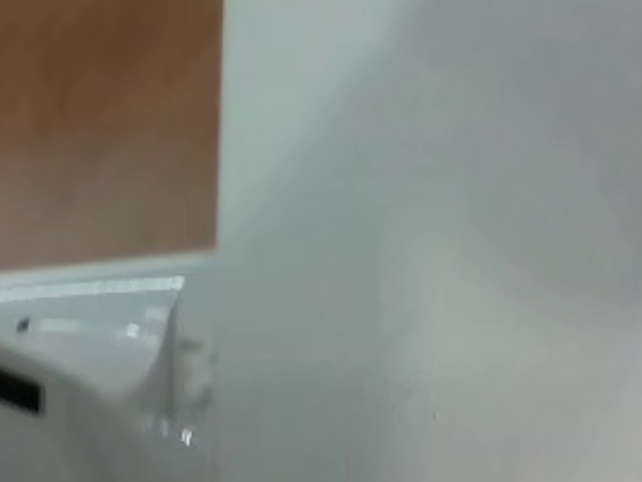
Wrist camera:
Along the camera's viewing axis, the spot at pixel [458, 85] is 333 millimeters out.
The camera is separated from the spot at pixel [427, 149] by 331 millimeters.
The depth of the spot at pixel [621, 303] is 310 millimeters.
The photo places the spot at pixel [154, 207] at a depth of 1180 millimeters.
